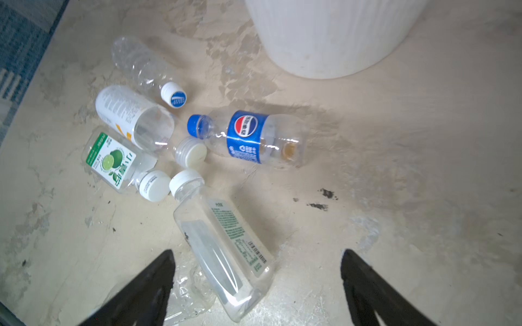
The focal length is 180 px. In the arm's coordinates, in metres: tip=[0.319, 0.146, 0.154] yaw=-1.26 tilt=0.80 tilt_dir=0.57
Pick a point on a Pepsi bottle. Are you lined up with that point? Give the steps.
Pepsi bottle: pixel (254, 137)
Going straight down, the gripper lands at: (288, 241)
Offset right in the image ≈ -0.026 m
Offset up in the image ≈ 0.103 m
Image right, in the arm's axes = (cos(yaw), sin(yaw)) = (cos(-1.26), sin(-1.26)) = (0.306, -0.952)
Image up, in the arm's axes = (-sin(yaw), cos(yaw)) = (0.952, 0.306)
Move = offset right · image right + offset up · image up = -0.026 · (0.306, -0.952) + 0.103 · (0.952, 0.306) = (0.090, 0.056) m
New position = tip + move = (0.319, 0.146) + (0.090, 0.056) = (0.409, 0.202) m
Distance to move = √(0.090² + 0.056²) = 0.106 m
Lined up (within 0.02 m)? 0.106 ≥ 0.02, so no
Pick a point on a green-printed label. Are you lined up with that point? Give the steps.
Green-printed label: pixel (109, 157)
Going straight down, the gripper lands at: (288, 241)
Offset right in the image ≈ -0.263 m
Offset up in the image ≈ 0.107 m
Image right, in the arm's axes = (cos(yaw), sin(yaw)) = (cos(-1.26), sin(-1.26)) = (0.306, -0.952)
Image up, in the arm's axes = (-sin(yaw), cos(yaw)) = (0.952, 0.306)
Move = offset right · image right + offset up · image up = -0.263 · (0.306, -0.952) + 0.107 · (0.952, 0.306) = (0.021, 0.283) m
New position = tip + move = (0.319, 0.146) + (0.021, 0.283) = (0.340, 0.429) m
Distance to move = √(0.021² + 0.283²) = 0.284 m
Lined up (within 0.02 m)? 0.284 ≥ 0.02, so no
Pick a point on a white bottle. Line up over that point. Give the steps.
White bottle: pixel (155, 76)
Going straight down, the gripper lands at: (288, 241)
Offset right in the image ≈ -0.185 m
Offset up in the image ≈ 0.216 m
Image right, in the arm's axes = (cos(yaw), sin(yaw)) = (cos(-1.26), sin(-1.26)) = (0.306, -0.952)
Image up, in the arm's axes = (-sin(yaw), cos(yaw)) = (0.952, 0.306)
Move = offset right · image right + offset up · image up = -0.185 · (0.306, -0.952) + 0.216 · (0.952, 0.306) = (0.149, 0.242) m
New position = tip + move = (0.319, 0.146) + (0.149, 0.242) = (0.468, 0.388) m
Distance to move = √(0.149² + 0.242²) = 0.284 m
Lined up before the move (within 0.02 m)? 0.284 ≥ 0.02, so no
